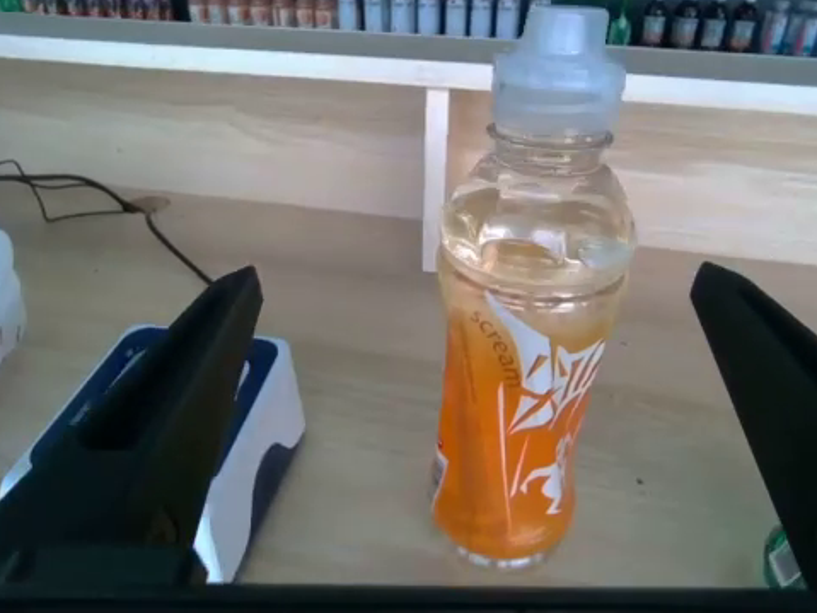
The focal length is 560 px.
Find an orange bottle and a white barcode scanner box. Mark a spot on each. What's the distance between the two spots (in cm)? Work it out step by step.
Orange bottle: pixel (538, 226), depth ≈ 17.2 cm
White barcode scanner box: pixel (268, 419), depth ≈ 27.0 cm
Difference in the image plane ≈ 13.9 cm
Depth difference = 27.0 − 17.2 = 9.8 cm
Total distance = √(difference in the image plane² + depth difference²) = √(13.9² + 9.8²) = 17.0 cm
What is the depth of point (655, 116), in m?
0.453
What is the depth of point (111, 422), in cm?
8.0
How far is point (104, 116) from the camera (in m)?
0.545
